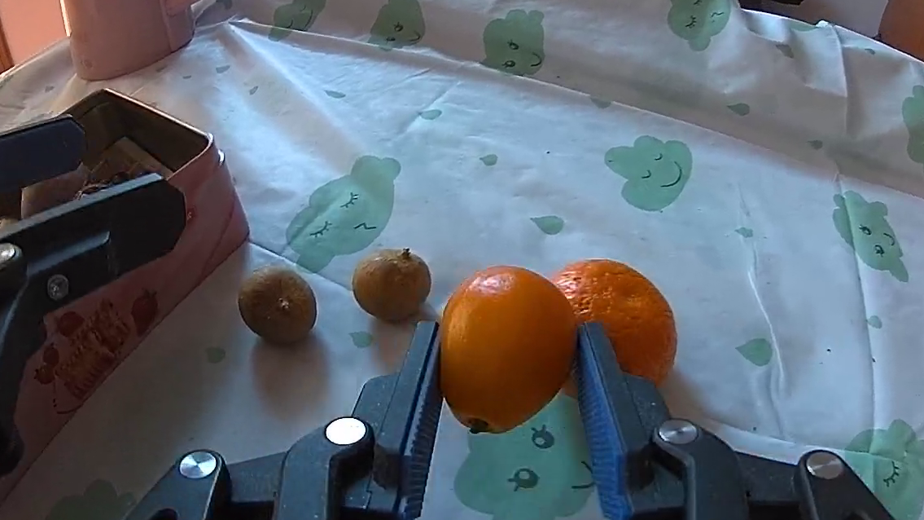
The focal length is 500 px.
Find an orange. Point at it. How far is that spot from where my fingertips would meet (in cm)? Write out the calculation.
Where the fingertips would meet: pixel (509, 344), depth ≈ 12.9 cm
Orange: pixel (506, 323), depth ≈ 10.6 cm
Forward = object depth - fingertip depth = 10.6 - 12.9 = -2.3 cm
Right of the fingertips ≈ -0.1 cm
Down from the fingertips ≈ -1.1 cm
Straight-line distance = √(forward² + right² + down²) = √((-2.3)² + (-0.1)² + (-1.1)²) = 2.6 cm
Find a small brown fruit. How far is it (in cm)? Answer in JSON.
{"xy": [276, 301], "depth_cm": 15.0}
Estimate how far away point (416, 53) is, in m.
0.327
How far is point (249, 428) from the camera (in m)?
0.133
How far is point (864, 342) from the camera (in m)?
0.157
